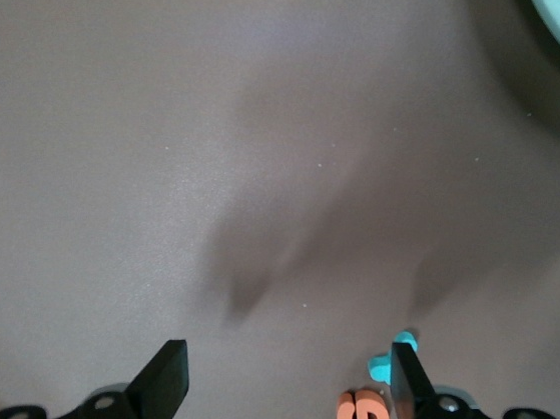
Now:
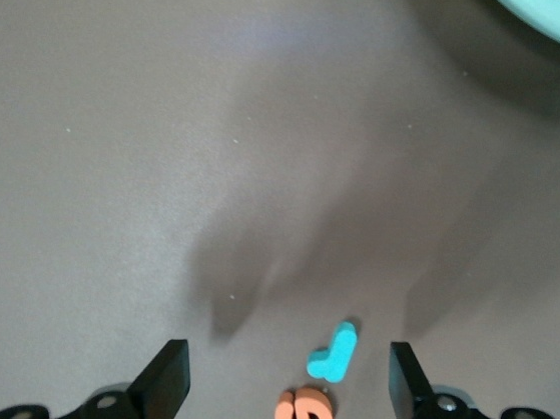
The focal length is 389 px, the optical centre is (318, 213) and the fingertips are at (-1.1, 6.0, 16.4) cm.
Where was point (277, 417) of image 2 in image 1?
[339, 416]
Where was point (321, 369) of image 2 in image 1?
[383, 374]
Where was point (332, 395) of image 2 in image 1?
[386, 396]
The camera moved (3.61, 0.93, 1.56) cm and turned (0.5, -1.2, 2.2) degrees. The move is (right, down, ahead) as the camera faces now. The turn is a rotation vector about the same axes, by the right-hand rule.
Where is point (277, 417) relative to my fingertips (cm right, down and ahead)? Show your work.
Same point in image 1: (339, 416)
Lens distortion: small
Without the rotation = (339, 416) rotated by (-0.5, 1.2, -2.2) degrees = (355, 420)
Shift in x = 355 - 277 = 78 px
Pixels from centre = 355 - 318 = 37 px
Depth = (focal length * move right - pixels from centre * move ahead) / shift = (389 * 3.61 - 37 * 1.56) / 78 = (1404.29 - 57.72) / 78 = 1346.57 / 78 = 17.3 cm
Right of the camera = (x - centre x) * depth / focal length = (277 - 318) * 17.3 / 389 = -1.8 cm
Down from the camera = (y - centre y) * depth / focal length = (417 - 213) * 17.3 / 389 = 9.1 cm
From the fingertips = (right, down, depth) - fingertips = (-1.8, 9.1, 17.3) - (-1.1, 6.0, 16.4) = (-0.7, 3.1, 0.9) cm
Between the fingers? no
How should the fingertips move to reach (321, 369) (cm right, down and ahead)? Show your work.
Same point in image 1: (383, 374)
Lens distortion: small
Without the rotation = (383, 374) rotated by (-0.5, 1.2, -2.2) degrees = (398, 376)
Shift in x = 398 - 321 = 77 px
Pixels from centre = 398 - 318 = 80 px
Depth = (focal length * move right - pixels from centre * move ahead) / shift = (389 * 3.61 - 80 * 1.56) / 77 = (1404.29 - 124.8) / 77 = 1279.49 / 77 = 16.6 cm
Right of the camera = (x - centre x) * depth / focal length = (321 - 318) * 16.6 / 389 = 0.1 cm
Down from the camera = (y - centre y) * depth / focal length = (369 - 213) * 16.6 / 389 = 6.7 cm
From the fingertips = (right, down, depth) - fingertips = (0.1, 6.7, 16.6) - (-1.1, 6.0, 16.4) = (1.2, 0.7, 0.2) cm
Between the fingers? yes
